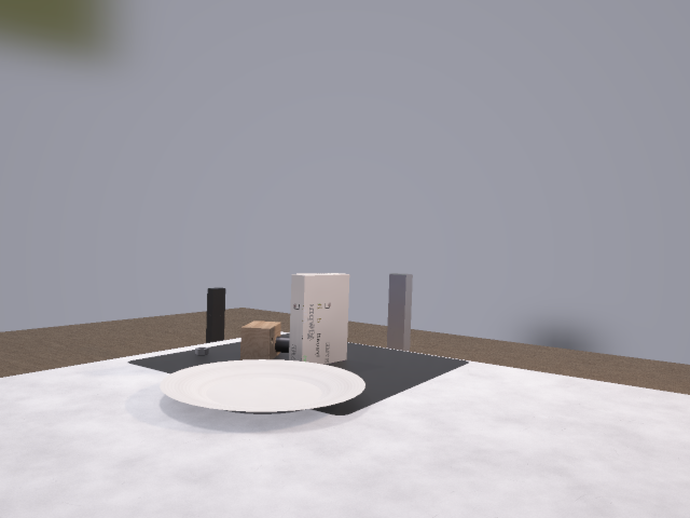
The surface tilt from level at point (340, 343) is 90°.
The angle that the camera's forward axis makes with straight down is 89°.
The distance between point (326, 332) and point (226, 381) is 16.2 centimetres.
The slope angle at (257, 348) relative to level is 90°.
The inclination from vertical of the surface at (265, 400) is 90°.
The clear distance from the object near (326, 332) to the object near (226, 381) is 2.2 centimetres.
